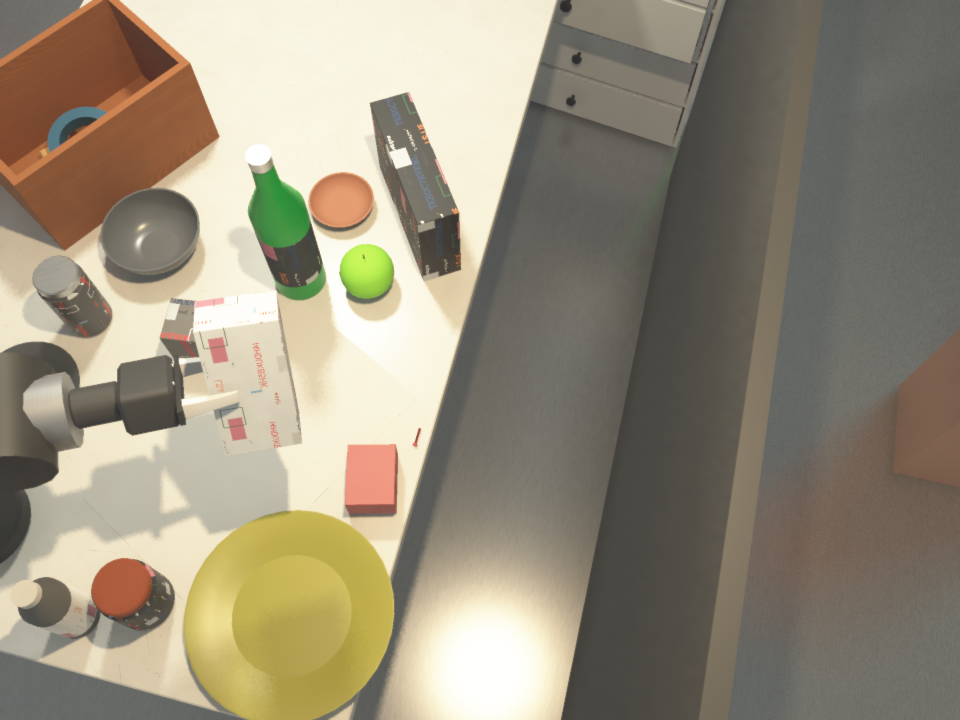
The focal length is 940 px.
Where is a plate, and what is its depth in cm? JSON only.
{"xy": [289, 616], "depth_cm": 119.5}
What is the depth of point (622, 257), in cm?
250.3
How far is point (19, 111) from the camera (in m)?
1.43
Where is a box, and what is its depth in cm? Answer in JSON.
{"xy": [248, 369], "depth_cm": 98.3}
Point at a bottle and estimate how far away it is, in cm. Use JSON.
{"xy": [55, 607], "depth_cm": 108.6}
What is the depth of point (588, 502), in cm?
222.5
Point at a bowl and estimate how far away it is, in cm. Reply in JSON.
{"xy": [151, 231], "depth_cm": 143.2}
